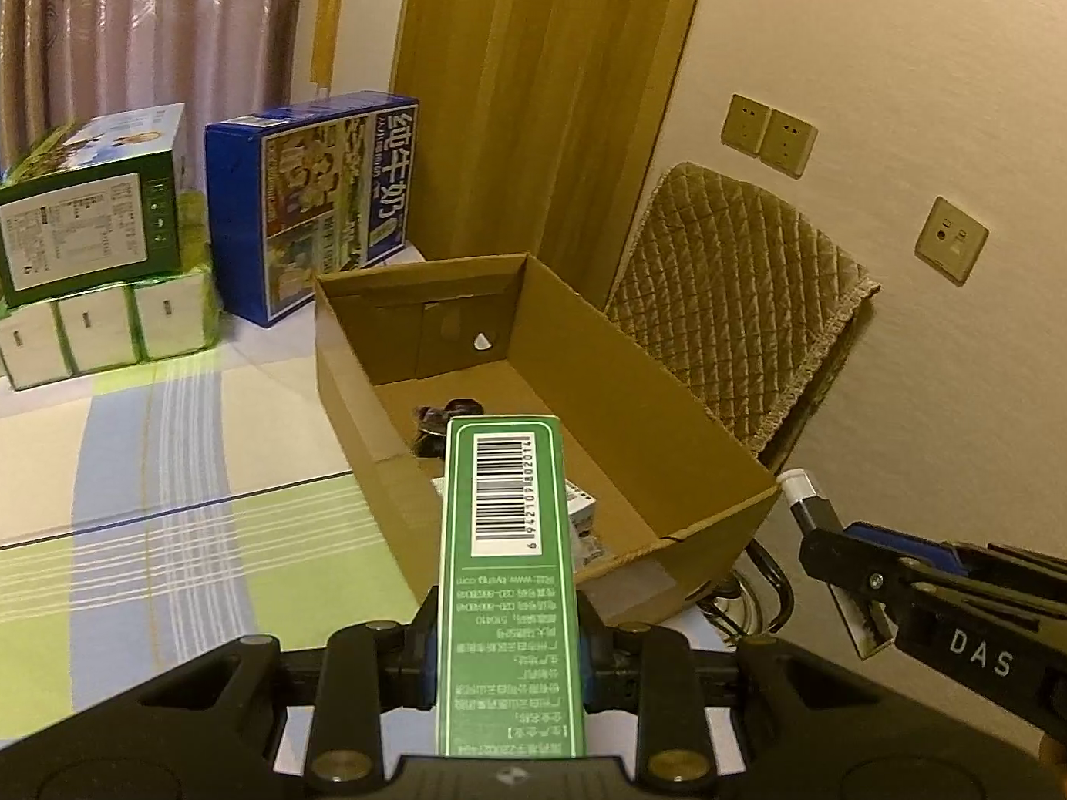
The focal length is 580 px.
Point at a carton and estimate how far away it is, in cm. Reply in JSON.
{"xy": [682, 495], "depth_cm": 44.8}
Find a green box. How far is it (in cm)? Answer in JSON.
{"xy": [83, 213], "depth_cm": 39.1}
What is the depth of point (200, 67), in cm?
106.0
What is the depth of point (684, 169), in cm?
84.3
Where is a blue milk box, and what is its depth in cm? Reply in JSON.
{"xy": [310, 186], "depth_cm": 55.4}
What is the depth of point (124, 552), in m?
0.373
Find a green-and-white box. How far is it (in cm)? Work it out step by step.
Position in the image: (507, 617)
Edges: (440, 588), (573, 586)
Size in the image = √((573 − 440)² + (588 − 586)²) = 133 px
Physical size ≈ 2.9 cm
Distance = focal length × physical size / size in the image = 580 × 2.9 / 133 = 12.6 cm
